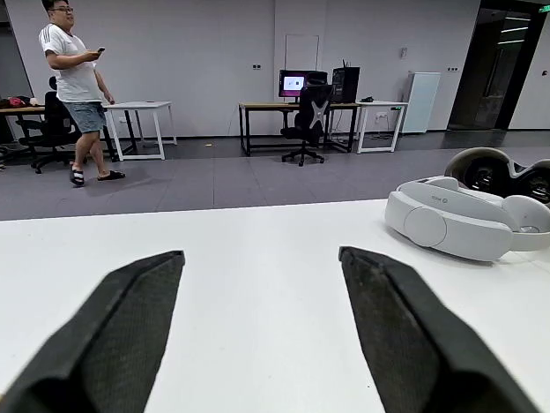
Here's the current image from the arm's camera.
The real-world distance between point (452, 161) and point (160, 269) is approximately 21 inches.
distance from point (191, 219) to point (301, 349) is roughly 11 inches
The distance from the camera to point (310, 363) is 8 inches.
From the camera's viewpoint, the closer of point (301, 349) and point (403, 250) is point (301, 349).
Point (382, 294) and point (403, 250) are 12 inches apart.
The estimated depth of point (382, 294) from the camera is 3 inches.
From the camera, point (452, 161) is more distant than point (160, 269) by 15 inches.
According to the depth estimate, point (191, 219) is 17 inches from the camera.
